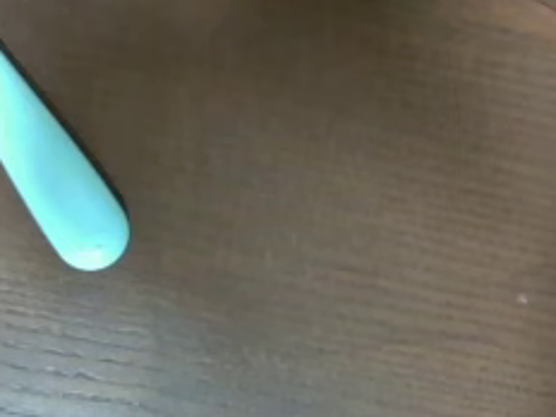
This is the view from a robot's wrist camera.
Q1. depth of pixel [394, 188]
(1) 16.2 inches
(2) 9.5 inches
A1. 2

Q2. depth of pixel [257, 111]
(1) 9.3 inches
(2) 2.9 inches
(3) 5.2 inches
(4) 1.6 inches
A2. 1

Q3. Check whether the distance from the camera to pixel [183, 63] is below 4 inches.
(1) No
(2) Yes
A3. 1

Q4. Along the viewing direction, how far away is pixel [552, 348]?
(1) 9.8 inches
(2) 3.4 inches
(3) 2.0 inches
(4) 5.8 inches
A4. 1

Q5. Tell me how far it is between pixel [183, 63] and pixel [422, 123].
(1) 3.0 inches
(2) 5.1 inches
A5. 1

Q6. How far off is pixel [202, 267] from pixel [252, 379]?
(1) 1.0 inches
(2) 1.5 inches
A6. 2

